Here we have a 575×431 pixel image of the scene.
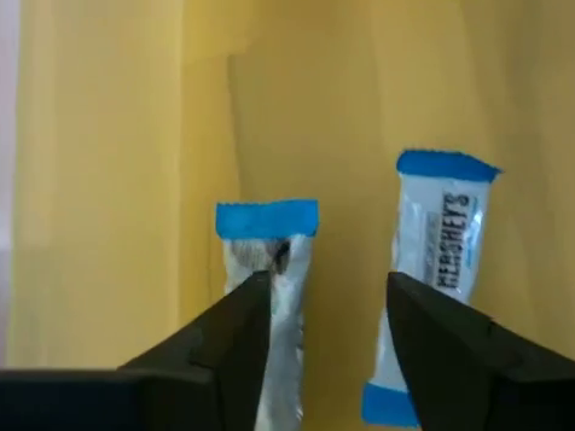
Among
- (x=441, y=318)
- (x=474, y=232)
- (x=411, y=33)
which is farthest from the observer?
(x=411, y=33)

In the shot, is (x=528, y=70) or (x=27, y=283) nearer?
(x=528, y=70)

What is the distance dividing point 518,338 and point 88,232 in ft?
0.48

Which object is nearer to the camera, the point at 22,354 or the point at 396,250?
the point at 396,250

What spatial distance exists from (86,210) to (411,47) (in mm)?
139

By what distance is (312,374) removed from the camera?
13.8 centimetres

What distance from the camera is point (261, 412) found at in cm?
11.9

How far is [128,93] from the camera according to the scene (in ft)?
0.51

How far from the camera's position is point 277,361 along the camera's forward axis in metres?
0.12

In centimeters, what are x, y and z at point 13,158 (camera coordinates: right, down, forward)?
(-11.3, -2.3, 16.2)

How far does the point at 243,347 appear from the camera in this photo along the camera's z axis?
0.07 meters

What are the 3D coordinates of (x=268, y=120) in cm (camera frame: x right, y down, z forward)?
(-0.7, -3.6, 14.9)

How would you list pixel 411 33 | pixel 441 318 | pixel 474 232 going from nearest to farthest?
pixel 441 318, pixel 474 232, pixel 411 33

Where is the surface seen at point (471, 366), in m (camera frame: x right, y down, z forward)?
(0.031, 0.025, 0.064)

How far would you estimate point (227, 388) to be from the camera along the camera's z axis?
0.208ft

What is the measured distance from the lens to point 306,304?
14.1 cm

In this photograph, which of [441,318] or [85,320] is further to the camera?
[85,320]

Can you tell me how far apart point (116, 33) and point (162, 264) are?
0.313 feet

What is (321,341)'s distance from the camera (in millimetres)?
139

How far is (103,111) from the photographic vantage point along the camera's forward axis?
0.515 feet

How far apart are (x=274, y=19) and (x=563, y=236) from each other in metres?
0.13

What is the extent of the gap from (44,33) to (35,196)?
69 mm

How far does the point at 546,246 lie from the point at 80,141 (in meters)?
0.18
